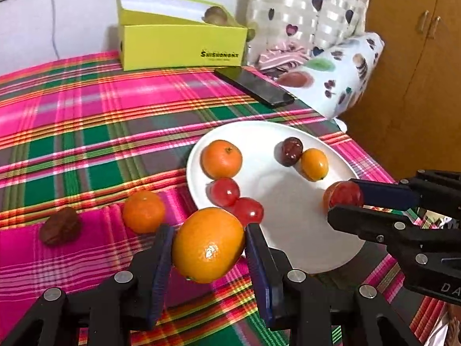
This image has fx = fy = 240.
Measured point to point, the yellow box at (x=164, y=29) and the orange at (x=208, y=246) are 437 millimetres apart.
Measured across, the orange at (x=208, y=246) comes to 30 millimetres.
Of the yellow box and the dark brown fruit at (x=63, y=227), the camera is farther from the yellow box.
